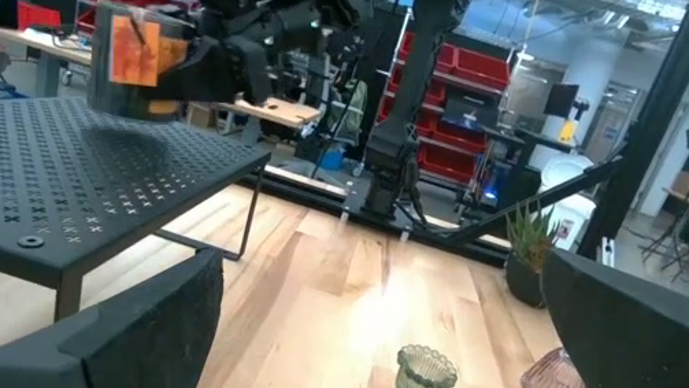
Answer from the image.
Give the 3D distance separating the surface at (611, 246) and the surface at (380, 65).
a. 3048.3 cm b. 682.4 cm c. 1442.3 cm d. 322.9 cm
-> d. 322.9 cm
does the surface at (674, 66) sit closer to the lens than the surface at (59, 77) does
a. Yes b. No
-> a. Yes
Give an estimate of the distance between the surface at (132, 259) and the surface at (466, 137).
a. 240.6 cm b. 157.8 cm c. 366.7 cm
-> c. 366.7 cm
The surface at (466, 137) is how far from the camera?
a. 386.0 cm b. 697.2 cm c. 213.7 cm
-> a. 386.0 cm
